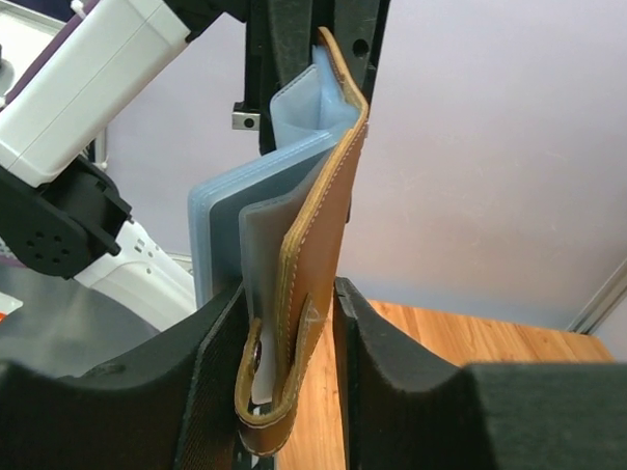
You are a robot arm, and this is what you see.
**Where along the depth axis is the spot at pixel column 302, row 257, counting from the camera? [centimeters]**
Approx. 11.5 centimeters.

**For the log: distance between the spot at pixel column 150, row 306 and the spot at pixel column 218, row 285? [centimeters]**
Approx. 32.6 centimeters.

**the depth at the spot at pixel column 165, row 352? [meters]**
Approx. 0.085 meters.

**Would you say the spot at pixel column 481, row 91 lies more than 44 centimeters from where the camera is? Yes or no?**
Yes.

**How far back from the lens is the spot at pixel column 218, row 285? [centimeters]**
Approx. 13.1 centimeters.

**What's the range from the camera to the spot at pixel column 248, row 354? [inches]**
Approx. 5.0 inches.

